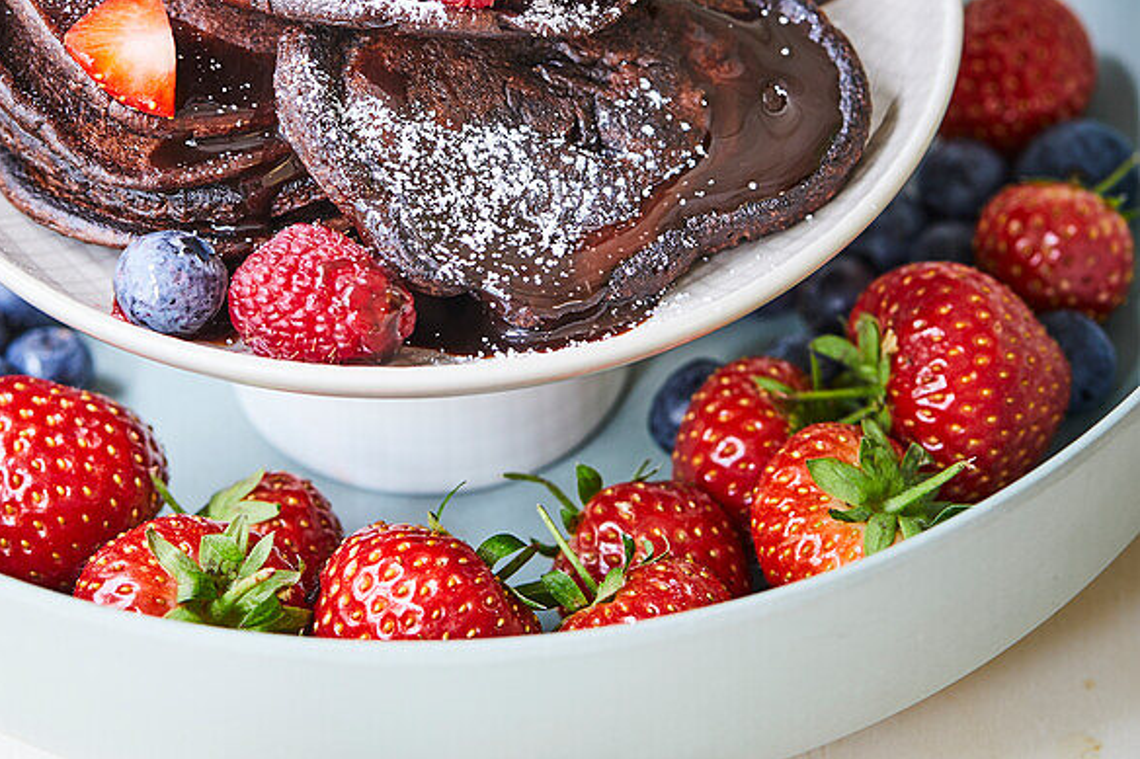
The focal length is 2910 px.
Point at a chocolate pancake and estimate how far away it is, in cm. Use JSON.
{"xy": [586, 145], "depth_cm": 46.2}
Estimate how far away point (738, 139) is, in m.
0.465
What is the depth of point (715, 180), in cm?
46.0
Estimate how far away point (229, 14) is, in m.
0.466
